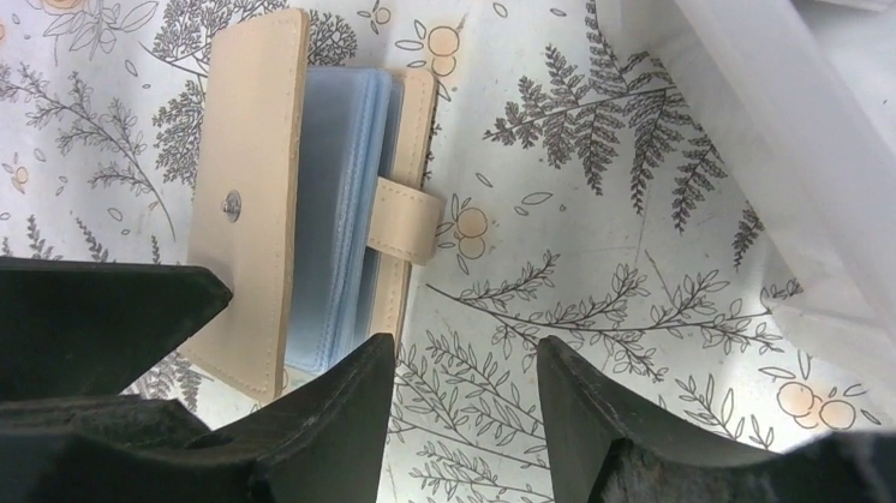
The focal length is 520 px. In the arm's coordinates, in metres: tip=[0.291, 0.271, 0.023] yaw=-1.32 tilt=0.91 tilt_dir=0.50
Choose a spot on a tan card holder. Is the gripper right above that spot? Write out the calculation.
Tan card holder: pixel (244, 239)
Where the gripper would land: (482, 341)
Gap right in the picture ≈ -0.056 m
Gap up in the picture ≈ 0.031 m
Picture right, in the arm's axes = (cos(yaw), sin(yaw)) = (cos(-1.32), sin(-1.32)) = (0.248, -0.969)
Picture up, in the arm's axes = (-sin(yaw), cos(yaw)) = (0.969, 0.248)
Move = gap right × picture right + gap up × picture up = -0.056 × (0.248, -0.969) + 0.031 × (0.969, 0.248) = (0.016, 0.062) m
Target = tip + move = (0.291, 0.271) + (0.016, 0.062) = (0.307, 0.333) m
Distance to move = √(0.016² + 0.062²) = 0.064 m
Lined up (within 0.02 m)? 0.064 ≥ 0.02, so no
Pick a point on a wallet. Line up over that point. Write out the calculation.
Wallet: pixel (318, 217)
Where the gripper would land: (482, 341)
Gap right in the picture ≈ -0.041 m
Gap up in the picture ≈ 0.037 m
Picture right, in the arm's axes = (cos(yaw), sin(yaw)) = (cos(-1.32), sin(-1.32)) = (0.248, -0.969)
Picture up, in the arm's axes = (-sin(yaw), cos(yaw)) = (0.969, 0.248)
Move = gap right × picture right + gap up × picture up = -0.041 × (0.248, -0.969) + 0.037 × (0.969, 0.248) = (0.026, 0.049) m
Target = tip + move = (0.291, 0.271) + (0.026, 0.049) = (0.317, 0.320) m
Distance to move = √(0.026² + 0.049²) = 0.055 m
Lined up before moving (within 0.02 m)? 0.055 ≥ 0.02, so no
